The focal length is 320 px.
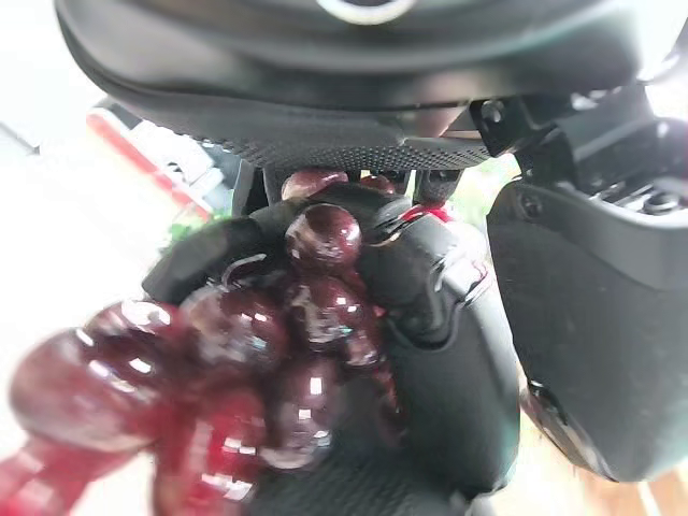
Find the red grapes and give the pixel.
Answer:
[281,356]

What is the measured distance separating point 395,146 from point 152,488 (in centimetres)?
9.8

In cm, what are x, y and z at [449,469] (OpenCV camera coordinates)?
(2.9, 6.4, 10.5)

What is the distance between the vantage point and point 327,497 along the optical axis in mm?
92

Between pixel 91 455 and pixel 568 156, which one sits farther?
pixel 91 455

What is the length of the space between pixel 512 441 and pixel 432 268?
6.0 cm

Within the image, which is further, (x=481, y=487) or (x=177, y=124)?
(x=481, y=487)

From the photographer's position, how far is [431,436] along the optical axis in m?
0.11

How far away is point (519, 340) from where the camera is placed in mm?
74

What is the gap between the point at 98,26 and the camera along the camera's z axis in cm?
3.7

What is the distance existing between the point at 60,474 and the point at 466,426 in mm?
102

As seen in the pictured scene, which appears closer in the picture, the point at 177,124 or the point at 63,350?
the point at 177,124

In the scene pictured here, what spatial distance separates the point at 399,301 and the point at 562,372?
41mm

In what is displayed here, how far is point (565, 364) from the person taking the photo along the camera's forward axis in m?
0.06

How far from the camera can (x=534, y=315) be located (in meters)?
0.07

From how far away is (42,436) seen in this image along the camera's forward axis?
0.07 m

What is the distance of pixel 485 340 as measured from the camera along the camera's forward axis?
0.09m

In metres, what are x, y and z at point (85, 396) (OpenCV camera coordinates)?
(-0.059, 0.027, 0.070)
